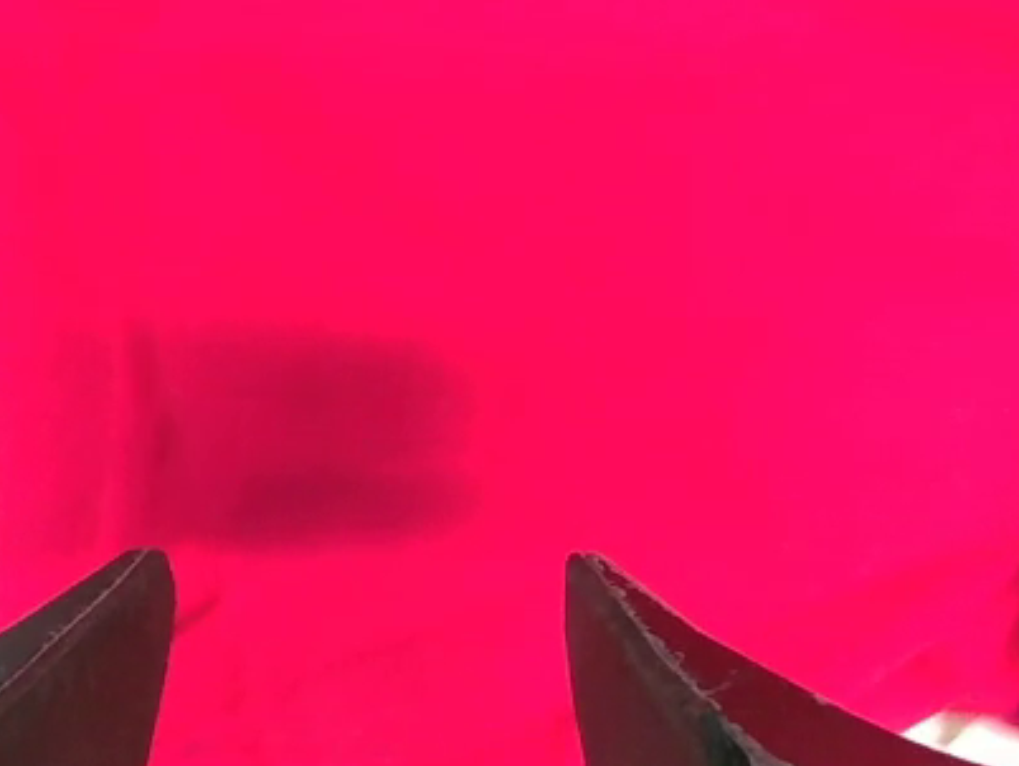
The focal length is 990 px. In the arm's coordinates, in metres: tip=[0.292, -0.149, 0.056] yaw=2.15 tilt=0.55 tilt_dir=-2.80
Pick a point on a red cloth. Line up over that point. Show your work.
Red cloth: at (457, 188)
Going straight down, the gripper lands at: (342, 473)
Gap right in the image ≈ 0.021 m
Gap up in the image ≈ 0.052 m
Image right, in the arm's axes = (cos(yaw), sin(yaw)) = (cos(2.15), sin(2.15)) = (-0.547, 0.837)
Image up, in the arm's axes = (-sin(yaw), cos(yaw)) = (-0.837, -0.547)
Move = gap right * image right + gap up * image up = 0.021 * (-0.547, 0.837) + 0.052 * (-0.837, -0.547) = (-0.055, -0.011) m
Target = tip + move = (0.292, -0.149) + (-0.055, -0.011) = (0.237, -0.160) m
Length of the move = sqrt((-0.055)^2 + (-0.011)^2) = 0.056 m
Already lined up (within 0.02 m)? 0.056 >= 0.02, so no
